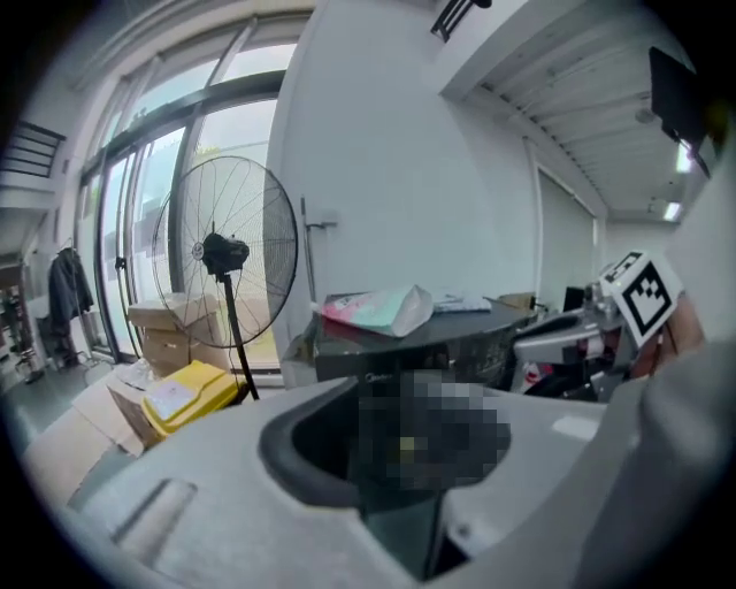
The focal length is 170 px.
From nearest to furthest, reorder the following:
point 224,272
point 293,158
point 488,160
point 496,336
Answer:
point 496,336, point 224,272, point 293,158, point 488,160

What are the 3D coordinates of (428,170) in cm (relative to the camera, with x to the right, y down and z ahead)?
(34.7, -80.6, 100.0)

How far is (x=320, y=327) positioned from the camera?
37.7 cm

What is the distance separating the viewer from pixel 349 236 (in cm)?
96.6

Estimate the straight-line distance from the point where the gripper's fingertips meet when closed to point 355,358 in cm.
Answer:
17.8

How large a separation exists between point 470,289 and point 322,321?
1.195 meters

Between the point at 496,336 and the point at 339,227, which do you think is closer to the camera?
the point at 496,336

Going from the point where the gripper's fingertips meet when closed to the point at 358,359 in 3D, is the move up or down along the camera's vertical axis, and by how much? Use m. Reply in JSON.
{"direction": "down", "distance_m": 0.059}

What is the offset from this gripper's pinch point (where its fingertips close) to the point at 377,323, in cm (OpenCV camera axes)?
(-0.5, 0.5, 19.8)

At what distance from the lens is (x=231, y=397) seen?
49.0 centimetres

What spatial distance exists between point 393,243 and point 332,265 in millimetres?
388

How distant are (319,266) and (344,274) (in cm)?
15.2

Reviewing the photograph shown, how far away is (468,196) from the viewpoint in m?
1.104

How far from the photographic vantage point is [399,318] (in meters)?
0.309

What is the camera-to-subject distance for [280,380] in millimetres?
1233

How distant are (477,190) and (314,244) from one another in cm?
125.1

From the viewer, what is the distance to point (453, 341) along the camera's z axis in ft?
1.005

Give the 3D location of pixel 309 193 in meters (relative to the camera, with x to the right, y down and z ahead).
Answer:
(-0.372, -0.548, 0.867)

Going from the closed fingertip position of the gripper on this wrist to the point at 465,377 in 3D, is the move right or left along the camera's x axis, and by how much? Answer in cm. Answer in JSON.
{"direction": "right", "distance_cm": 18.0}

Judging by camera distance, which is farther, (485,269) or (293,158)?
(485,269)

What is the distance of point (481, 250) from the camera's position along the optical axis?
1207mm

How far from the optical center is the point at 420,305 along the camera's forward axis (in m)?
0.375

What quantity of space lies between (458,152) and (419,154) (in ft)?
1.172

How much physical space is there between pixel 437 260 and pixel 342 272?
632 millimetres

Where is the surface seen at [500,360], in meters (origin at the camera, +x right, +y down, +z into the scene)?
(0.300, 0.168, 0.351)

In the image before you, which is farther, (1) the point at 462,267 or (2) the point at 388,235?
(1) the point at 462,267

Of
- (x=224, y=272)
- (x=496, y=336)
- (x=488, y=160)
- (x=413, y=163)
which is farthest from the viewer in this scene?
(x=488, y=160)
